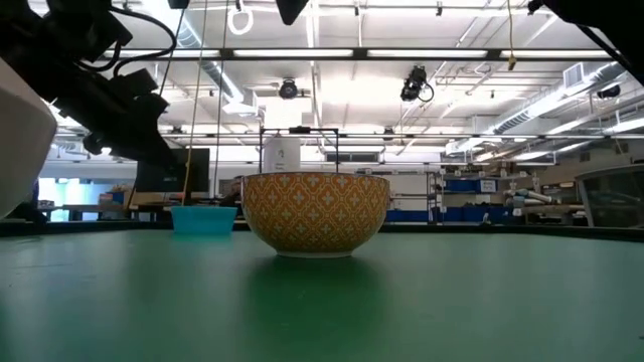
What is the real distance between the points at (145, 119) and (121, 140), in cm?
12.0
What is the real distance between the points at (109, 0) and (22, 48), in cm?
30.4
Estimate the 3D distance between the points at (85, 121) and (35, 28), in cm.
11.3
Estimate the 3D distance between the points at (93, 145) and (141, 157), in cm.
6.6
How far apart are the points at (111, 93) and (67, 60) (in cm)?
5.4
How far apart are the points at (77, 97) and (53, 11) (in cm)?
21.0
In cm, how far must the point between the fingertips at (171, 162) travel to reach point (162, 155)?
3.6
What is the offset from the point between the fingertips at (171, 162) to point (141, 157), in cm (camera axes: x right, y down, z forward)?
-3.8, -0.7, -1.5
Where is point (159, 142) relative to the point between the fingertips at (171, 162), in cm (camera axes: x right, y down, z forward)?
0.1, -2.6, -4.0
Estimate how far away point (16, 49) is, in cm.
36.4
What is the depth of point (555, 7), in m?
0.330
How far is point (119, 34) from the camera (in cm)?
41.1
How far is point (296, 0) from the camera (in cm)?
20.6
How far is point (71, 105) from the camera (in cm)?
39.3
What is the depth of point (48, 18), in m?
0.393
